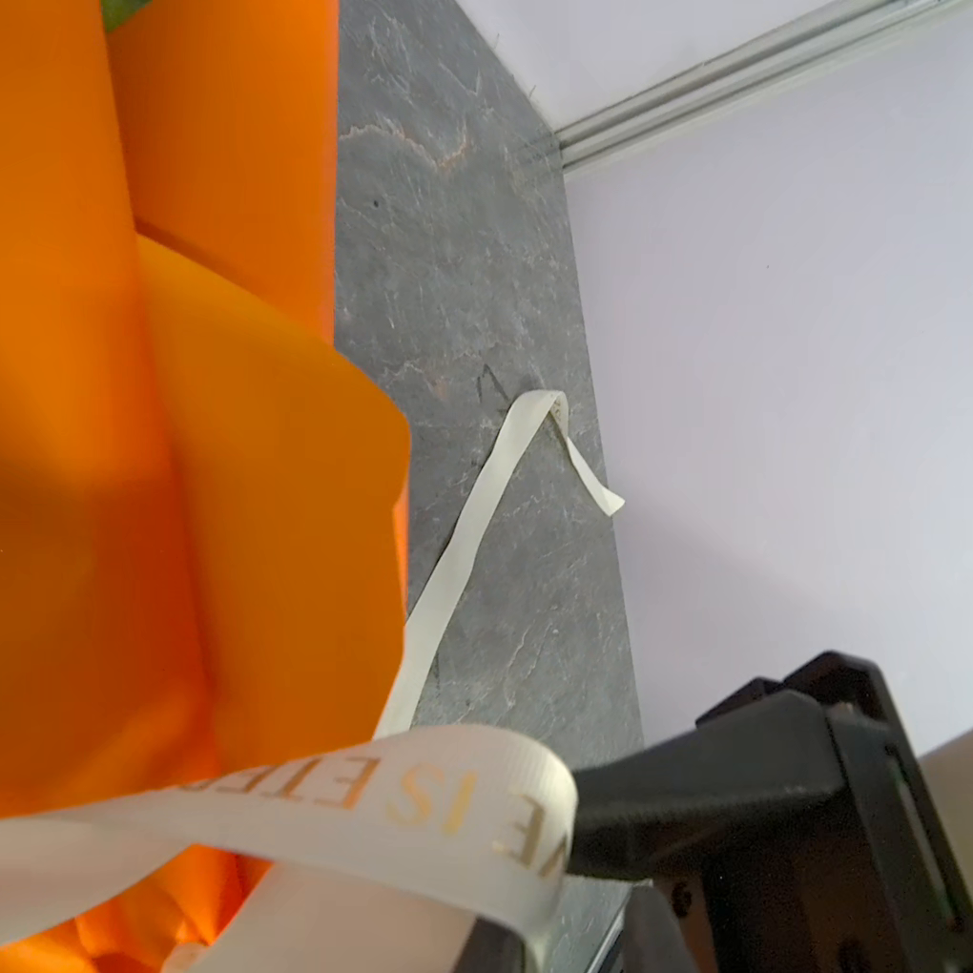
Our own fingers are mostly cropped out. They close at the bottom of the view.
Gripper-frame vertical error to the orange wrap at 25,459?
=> The gripper should go 54 mm up.
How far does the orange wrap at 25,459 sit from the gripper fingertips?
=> It's 112 mm.
